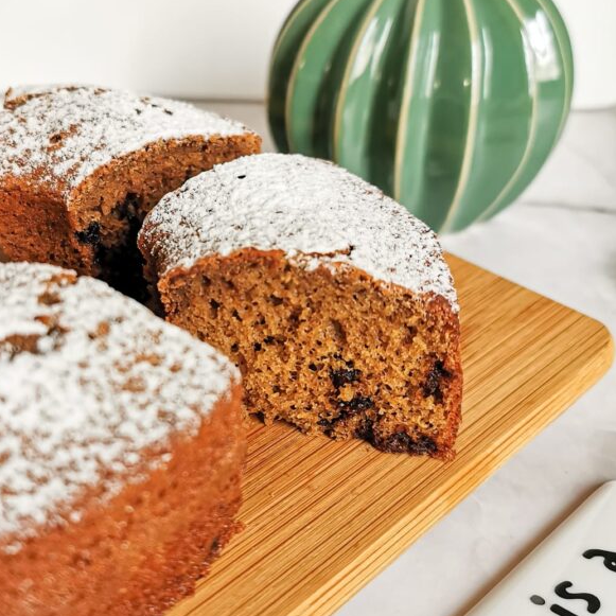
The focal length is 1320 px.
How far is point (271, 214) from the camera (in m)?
0.362
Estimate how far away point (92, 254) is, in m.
0.414
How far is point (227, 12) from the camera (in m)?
0.581
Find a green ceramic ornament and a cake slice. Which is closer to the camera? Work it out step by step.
Green ceramic ornament: at (425, 78), depth ~ 42.3 cm
Cake slice: at (315, 298), depth ~ 34.6 cm
Compare the depths: 34.6 < 42.3
Answer: cake slice
